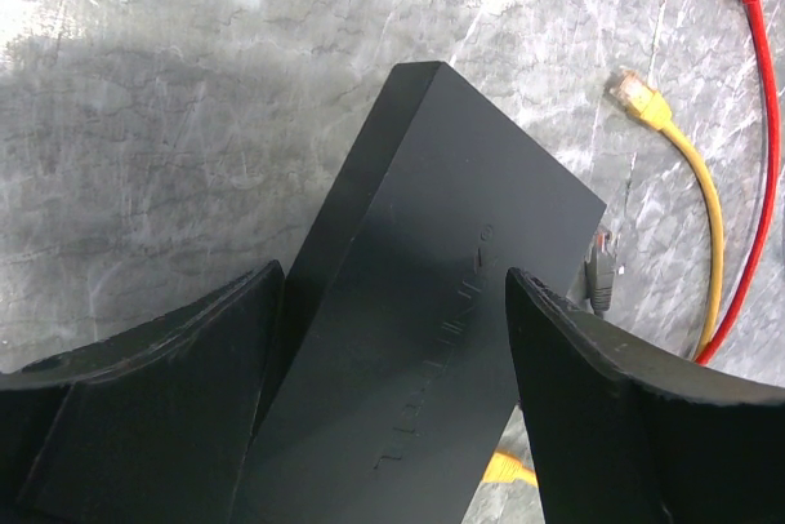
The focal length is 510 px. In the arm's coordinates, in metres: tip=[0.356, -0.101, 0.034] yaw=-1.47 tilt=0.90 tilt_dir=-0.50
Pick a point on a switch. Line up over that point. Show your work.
Switch: pixel (451, 201)
Going straight down, the gripper lands at: (390, 277)
Gap right in the image ≈ 0.018 m
Gap up in the image ≈ 0.021 m
Image right, in the arm's axes = (cos(yaw), sin(yaw)) = (cos(-1.47), sin(-1.47)) = (0.101, -0.995)
Image up, in the arm's axes = (-sin(yaw), cos(yaw)) = (0.995, 0.101)
Move = gap right × image right + gap up × image up = 0.018 × (0.101, -0.995) + 0.021 × (0.995, 0.101) = (0.023, -0.016) m
Goal = tip + move = (0.356, -0.101) + (0.023, -0.016) = (0.379, -0.117) m
Length of the move = √(0.023² + (-0.016)²) = 0.028 m
Lined up to begin with (within 0.02 m)? 0.028 ≥ 0.02, so no
